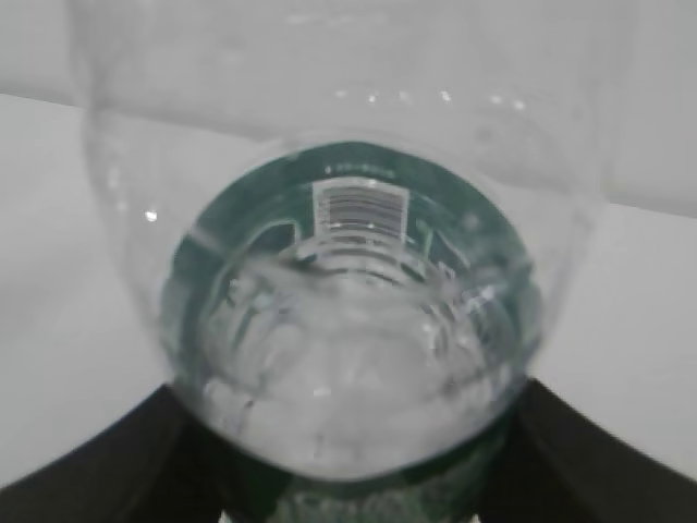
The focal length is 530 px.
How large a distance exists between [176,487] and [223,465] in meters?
0.025

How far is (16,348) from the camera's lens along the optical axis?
0.286 meters

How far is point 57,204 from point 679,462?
411 mm

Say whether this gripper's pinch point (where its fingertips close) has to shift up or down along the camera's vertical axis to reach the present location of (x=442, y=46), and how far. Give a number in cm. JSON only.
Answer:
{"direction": "up", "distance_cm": 15.7}

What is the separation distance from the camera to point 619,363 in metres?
0.269

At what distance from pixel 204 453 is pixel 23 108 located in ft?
1.830

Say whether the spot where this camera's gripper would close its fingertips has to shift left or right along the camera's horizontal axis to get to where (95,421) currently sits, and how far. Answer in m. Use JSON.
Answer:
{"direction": "left", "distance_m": 0.117}

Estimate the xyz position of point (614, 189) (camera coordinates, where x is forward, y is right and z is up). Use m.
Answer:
(0.395, 0.194, 0.039)

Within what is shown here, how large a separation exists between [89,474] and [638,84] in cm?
37.6

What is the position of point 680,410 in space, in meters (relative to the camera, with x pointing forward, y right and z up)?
(0.247, 0.151, -0.077)

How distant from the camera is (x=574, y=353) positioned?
27.4cm

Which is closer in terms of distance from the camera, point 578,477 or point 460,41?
point 578,477

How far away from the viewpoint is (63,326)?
297mm

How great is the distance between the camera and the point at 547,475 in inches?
2.79

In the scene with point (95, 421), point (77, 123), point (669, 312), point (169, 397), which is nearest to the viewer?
point (169, 397)

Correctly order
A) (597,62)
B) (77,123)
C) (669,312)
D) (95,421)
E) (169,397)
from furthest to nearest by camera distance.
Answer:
1. (77,123)
2. (597,62)
3. (669,312)
4. (95,421)
5. (169,397)

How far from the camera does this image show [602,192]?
0.398m

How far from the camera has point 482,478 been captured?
0.100m

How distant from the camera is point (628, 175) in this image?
0.385 meters

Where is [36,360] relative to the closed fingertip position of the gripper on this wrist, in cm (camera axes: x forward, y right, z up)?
(15.7, -16.1, -3.6)

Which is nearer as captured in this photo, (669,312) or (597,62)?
(669,312)

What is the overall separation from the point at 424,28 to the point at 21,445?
32.8 cm

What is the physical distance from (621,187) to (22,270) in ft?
1.346

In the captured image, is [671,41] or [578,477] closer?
[578,477]

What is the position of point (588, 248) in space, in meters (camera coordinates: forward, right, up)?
(0.342, 0.151, -0.004)

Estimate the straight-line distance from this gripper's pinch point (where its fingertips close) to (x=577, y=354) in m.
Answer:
0.195

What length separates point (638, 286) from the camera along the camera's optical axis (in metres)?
0.313
